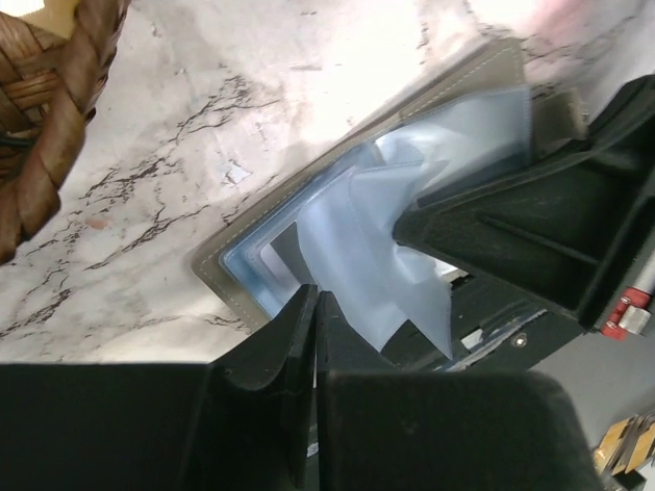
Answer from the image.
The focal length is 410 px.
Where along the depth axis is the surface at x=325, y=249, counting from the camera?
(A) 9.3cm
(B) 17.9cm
B
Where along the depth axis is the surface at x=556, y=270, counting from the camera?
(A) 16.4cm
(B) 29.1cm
A
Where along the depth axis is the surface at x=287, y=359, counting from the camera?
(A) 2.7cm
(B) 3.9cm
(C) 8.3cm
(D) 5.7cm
C
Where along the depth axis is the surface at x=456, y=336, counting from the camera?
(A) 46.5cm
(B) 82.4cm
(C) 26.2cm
C
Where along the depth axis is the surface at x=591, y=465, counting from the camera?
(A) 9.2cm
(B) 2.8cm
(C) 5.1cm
B
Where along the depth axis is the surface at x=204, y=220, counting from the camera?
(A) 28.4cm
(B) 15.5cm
B
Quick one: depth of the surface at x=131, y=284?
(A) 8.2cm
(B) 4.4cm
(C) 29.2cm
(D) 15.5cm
D
